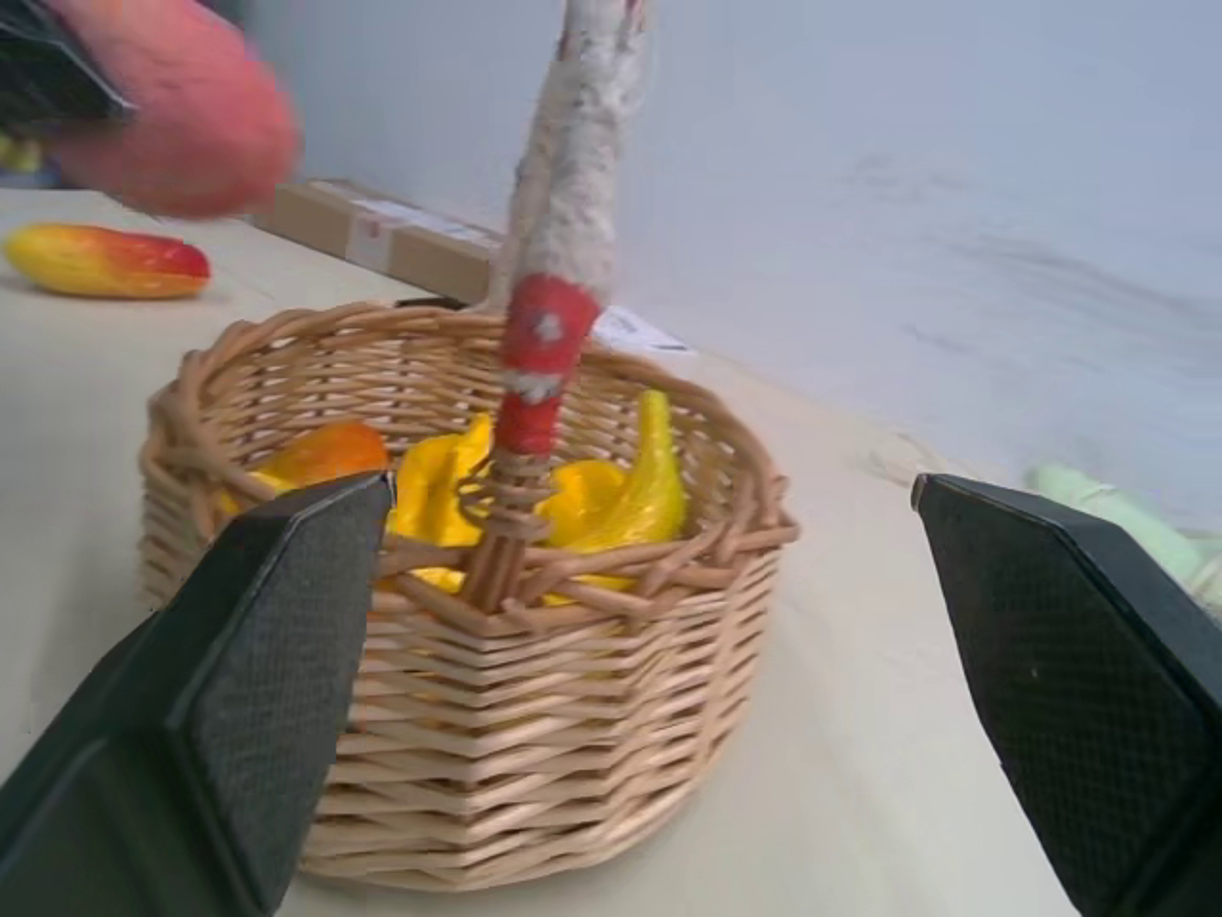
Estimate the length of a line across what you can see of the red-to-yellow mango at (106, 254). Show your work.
Actual size ~ 4.4 cm
Edge pixels: (103, 297), (109, 229)
Size in the image = sqrt((109 - 103)**2 + (297 - 229)**2) = 68 px
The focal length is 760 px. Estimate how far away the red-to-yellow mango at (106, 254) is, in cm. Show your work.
Distance from the camera = focal length * actual size / size in the image = 760 * 4.4 / 68 = 49.2 cm
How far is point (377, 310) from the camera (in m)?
0.299
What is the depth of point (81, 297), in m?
0.485
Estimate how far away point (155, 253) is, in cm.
49.4
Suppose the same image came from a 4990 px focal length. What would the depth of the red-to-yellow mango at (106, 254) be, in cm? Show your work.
Distance from the camera = focal length * actual size / size in the image = 4990 * 4.4 / 68 = 322.9 cm
